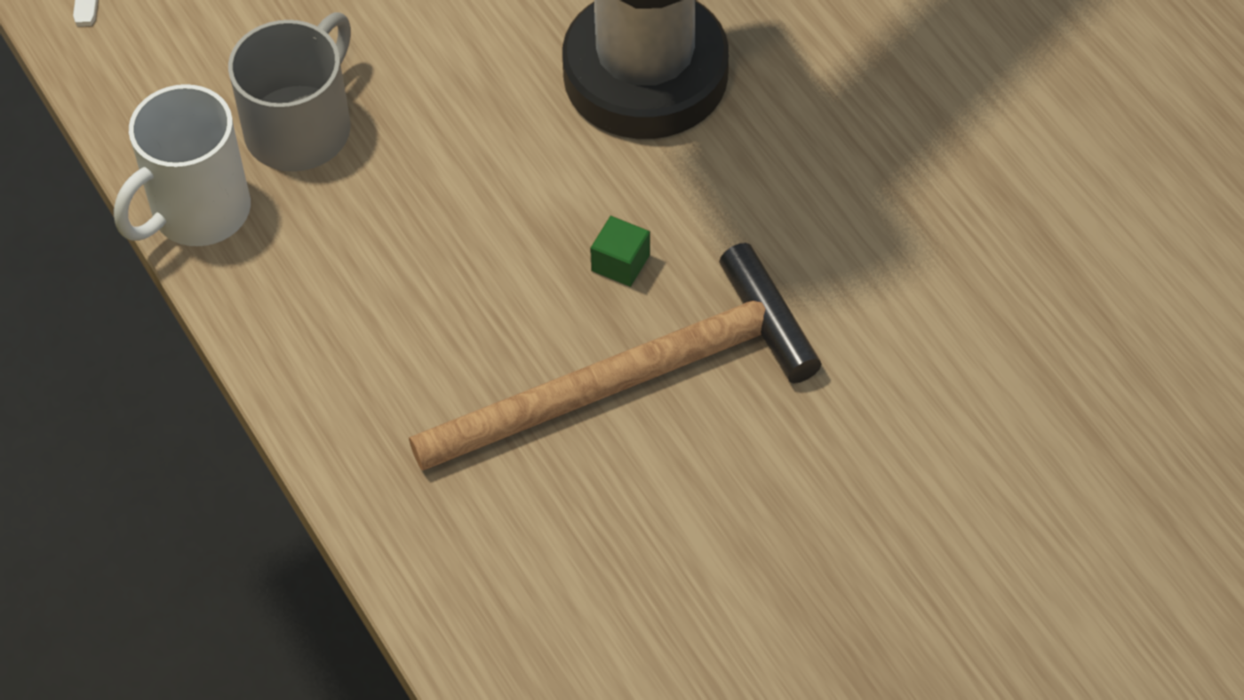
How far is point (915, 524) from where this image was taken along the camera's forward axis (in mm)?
1786

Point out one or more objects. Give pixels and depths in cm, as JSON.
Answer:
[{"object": "hammer", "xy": [639, 364], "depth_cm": 183.2}]

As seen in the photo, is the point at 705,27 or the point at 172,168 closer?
the point at 172,168

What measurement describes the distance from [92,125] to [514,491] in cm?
45.9

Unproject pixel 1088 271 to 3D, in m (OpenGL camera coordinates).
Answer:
(0.337, 0.057, -1.897)

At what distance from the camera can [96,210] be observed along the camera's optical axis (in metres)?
2.998

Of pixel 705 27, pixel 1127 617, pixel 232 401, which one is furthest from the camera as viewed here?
pixel 705 27

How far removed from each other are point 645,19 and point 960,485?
404 mm

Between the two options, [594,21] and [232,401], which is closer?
[232,401]

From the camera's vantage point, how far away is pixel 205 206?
188.4 cm

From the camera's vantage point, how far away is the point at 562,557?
1.777 m

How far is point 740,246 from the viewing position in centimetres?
188.1

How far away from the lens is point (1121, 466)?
1.808 meters

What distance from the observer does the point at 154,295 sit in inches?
115.49

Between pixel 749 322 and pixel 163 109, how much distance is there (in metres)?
0.450

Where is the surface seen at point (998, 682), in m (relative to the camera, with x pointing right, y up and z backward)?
(0.247, -0.218, -1.721)

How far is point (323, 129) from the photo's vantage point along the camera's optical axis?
1931mm

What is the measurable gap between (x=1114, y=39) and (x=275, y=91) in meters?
0.643
